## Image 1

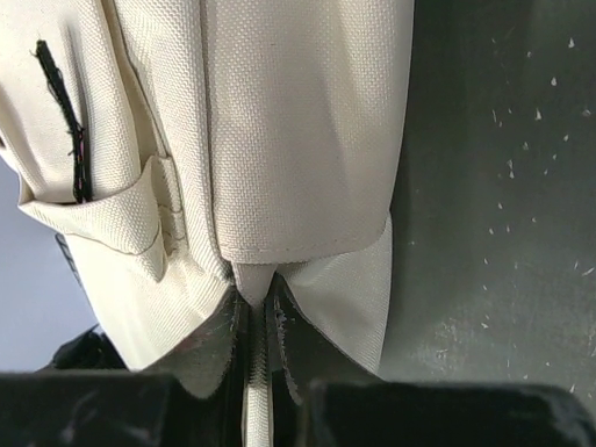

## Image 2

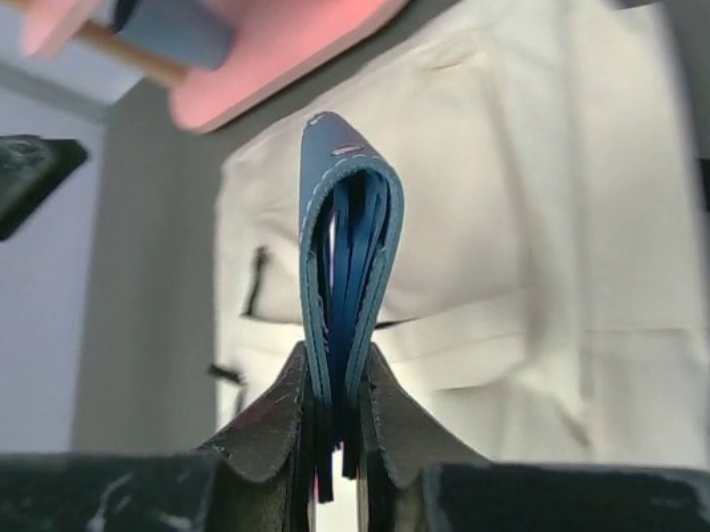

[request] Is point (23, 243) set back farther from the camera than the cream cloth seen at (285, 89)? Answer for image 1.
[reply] Yes
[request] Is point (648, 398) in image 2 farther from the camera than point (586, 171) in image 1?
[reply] Yes
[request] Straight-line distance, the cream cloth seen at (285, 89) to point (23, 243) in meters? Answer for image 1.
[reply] 0.73 m
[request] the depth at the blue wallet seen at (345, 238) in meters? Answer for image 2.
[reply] 0.11 m
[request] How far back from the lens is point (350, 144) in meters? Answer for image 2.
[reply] 0.11 m
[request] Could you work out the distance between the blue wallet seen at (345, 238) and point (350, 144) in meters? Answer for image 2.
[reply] 0.02 m
